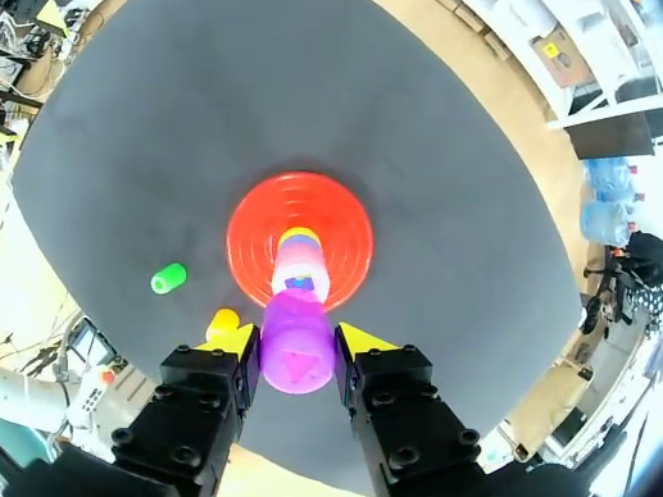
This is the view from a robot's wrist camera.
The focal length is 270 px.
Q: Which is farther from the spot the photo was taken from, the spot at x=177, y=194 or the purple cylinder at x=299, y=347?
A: the spot at x=177, y=194
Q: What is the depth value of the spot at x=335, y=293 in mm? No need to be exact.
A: 317 mm
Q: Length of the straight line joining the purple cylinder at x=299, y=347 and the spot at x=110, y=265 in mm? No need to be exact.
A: 364 mm
